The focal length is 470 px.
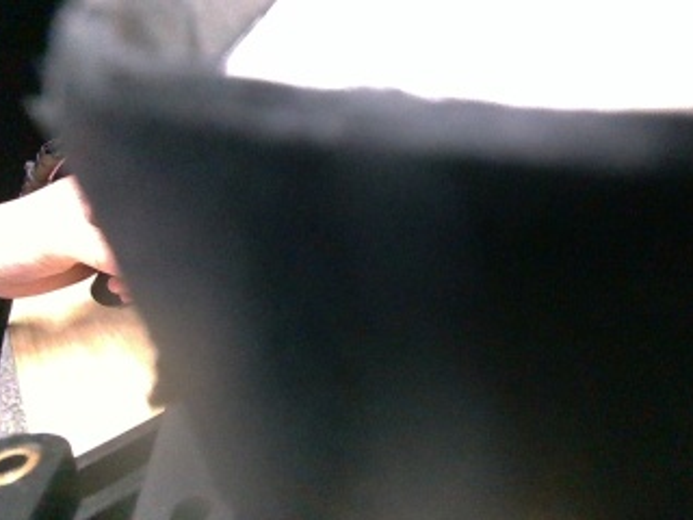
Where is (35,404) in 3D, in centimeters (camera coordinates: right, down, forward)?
(-17.8, 8.3, 28.0)

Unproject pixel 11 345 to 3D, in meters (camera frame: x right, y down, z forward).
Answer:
(-0.219, 0.056, 0.321)

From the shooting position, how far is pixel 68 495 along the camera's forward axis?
0.197 feet

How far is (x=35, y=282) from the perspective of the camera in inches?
10.61

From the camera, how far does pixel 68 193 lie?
0.25m

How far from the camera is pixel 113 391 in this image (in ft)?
0.91

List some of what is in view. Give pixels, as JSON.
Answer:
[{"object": "dark cover", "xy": [458, 304]}]

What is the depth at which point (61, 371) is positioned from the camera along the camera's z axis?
29.6 cm

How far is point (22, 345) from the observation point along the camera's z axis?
1.047ft

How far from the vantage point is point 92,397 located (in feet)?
0.91

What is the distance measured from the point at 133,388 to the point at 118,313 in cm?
7.3

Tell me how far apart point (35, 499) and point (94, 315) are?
0.31 m

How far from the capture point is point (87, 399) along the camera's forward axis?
27.7cm
